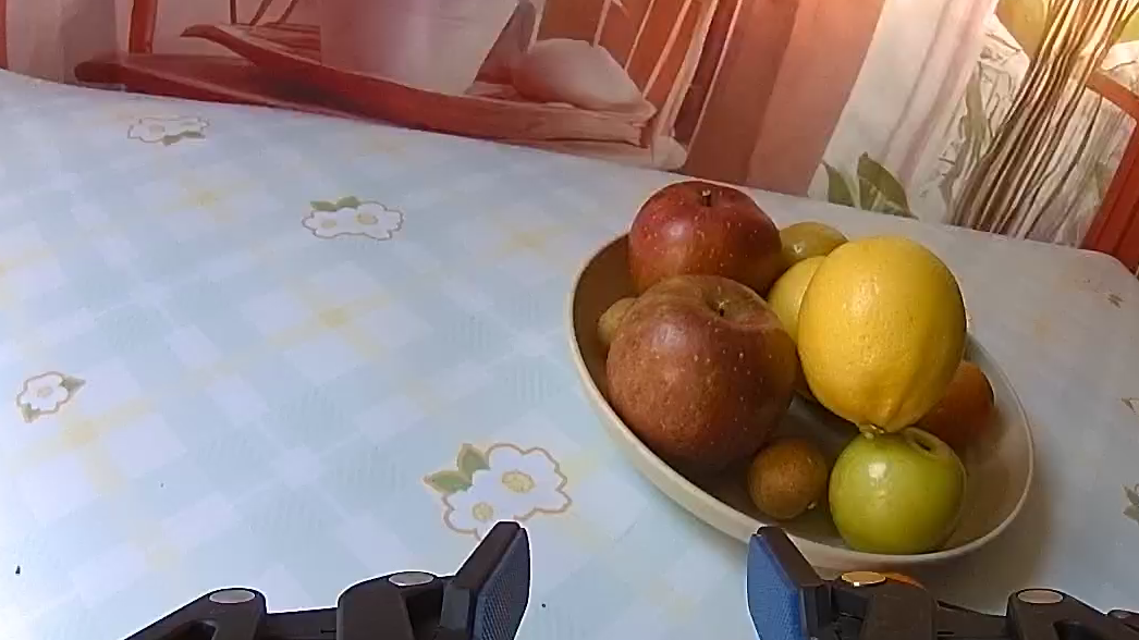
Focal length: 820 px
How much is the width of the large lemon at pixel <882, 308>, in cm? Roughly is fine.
5 centimeters
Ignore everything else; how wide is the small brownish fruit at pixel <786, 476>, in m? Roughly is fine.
0.03 meters
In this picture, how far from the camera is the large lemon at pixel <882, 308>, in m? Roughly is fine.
0.24 meters
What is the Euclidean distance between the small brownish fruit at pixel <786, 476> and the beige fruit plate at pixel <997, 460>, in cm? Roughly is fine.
11 centimeters
